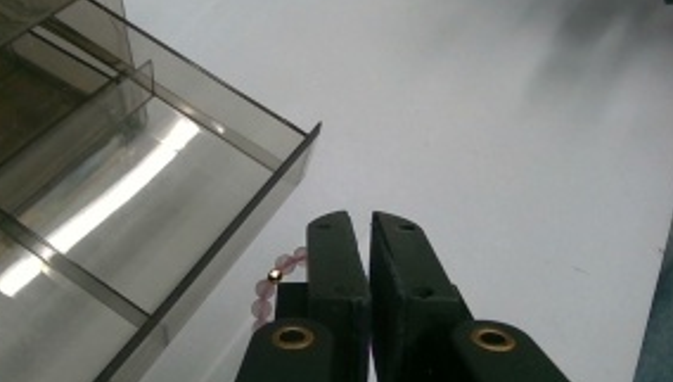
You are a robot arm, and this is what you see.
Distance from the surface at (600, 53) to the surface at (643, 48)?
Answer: 32 millimeters
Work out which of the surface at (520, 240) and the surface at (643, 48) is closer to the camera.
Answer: the surface at (520, 240)
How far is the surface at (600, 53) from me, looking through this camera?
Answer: 323 millimeters
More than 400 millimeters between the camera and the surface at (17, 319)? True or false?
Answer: false
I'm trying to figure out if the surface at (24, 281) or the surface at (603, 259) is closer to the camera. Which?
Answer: the surface at (24, 281)
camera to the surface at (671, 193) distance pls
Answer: 261 millimeters
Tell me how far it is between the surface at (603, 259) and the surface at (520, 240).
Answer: 38 millimeters
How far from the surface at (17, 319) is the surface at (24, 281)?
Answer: 15 millimeters
